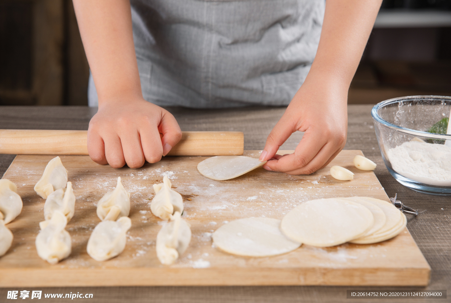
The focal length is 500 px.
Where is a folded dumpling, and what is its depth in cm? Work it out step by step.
Pixel: (172, 239)
Edges: (163, 264), (179, 212)
Size in pixels = √((179 − 163)² + (264 − 212)²) = 54 px
Actual size ≈ 5.1 cm
Depth = focal length × actual size / size in pixels = 500 × 5.1 / 54 = 47.2 cm
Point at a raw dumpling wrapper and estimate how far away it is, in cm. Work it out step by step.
Pixel: (326, 222)
Edges: (280, 226), (373, 218)
Size in pixels = √((373 − 280)² + (226 − 218)²) = 93 px
Actual size ≈ 9.4 cm
Depth = focal length × actual size / size in pixels = 500 × 9.4 / 93 = 50.5 cm
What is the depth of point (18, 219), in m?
0.53
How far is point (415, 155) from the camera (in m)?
0.60
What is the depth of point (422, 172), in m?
0.59
